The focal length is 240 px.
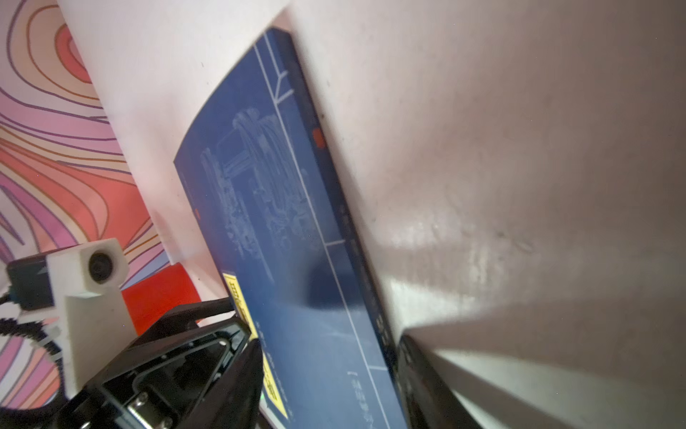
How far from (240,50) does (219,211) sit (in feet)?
0.28

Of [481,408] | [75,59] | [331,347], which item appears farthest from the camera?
[75,59]

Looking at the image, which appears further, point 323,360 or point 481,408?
point 323,360

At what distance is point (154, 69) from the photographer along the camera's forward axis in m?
0.17

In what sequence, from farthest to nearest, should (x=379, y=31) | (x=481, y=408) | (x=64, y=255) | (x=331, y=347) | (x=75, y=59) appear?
(x=75, y=59) > (x=64, y=255) > (x=331, y=347) > (x=481, y=408) > (x=379, y=31)

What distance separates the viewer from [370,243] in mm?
92

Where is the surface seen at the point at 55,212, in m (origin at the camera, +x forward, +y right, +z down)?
(0.422, -0.488, -0.002)

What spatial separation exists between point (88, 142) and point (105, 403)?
0.49m

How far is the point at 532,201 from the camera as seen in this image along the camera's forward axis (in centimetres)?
5.4

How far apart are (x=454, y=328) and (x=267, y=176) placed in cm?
8.7

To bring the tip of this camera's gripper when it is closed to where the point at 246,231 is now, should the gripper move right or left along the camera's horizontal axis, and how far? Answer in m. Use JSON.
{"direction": "left", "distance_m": 0.048}

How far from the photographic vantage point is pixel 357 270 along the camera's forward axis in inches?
3.63

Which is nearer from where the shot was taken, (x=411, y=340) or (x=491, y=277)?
(x=491, y=277)

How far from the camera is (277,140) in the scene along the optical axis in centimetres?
9.0

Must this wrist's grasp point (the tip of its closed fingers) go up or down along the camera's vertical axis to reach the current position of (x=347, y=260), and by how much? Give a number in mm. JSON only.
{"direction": "up", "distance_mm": 34}

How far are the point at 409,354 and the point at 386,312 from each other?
0.74 inches

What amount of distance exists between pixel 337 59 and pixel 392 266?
67 millimetres

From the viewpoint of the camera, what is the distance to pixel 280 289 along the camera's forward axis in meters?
0.13

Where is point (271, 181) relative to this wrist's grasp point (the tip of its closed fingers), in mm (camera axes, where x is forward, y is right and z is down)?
(5, -26, -64)

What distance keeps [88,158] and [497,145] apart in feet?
2.07

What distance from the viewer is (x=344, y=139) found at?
80 millimetres

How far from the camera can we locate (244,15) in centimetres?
8.9

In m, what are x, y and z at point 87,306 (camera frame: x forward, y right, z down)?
(0.161, -0.165, 0.058)

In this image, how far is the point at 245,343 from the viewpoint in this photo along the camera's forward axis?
0.17 m

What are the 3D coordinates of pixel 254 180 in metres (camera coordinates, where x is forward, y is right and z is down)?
(0.108, -0.035, -0.014)

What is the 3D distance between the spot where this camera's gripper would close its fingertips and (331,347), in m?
0.02
